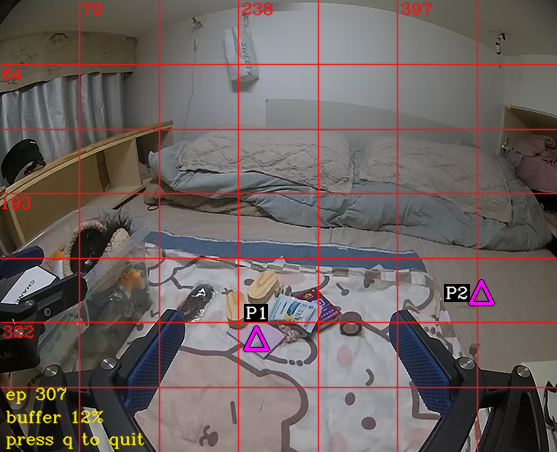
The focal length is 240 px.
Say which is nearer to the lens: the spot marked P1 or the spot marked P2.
The spot marked P1
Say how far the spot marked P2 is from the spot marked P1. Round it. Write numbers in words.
Sixty centimetres
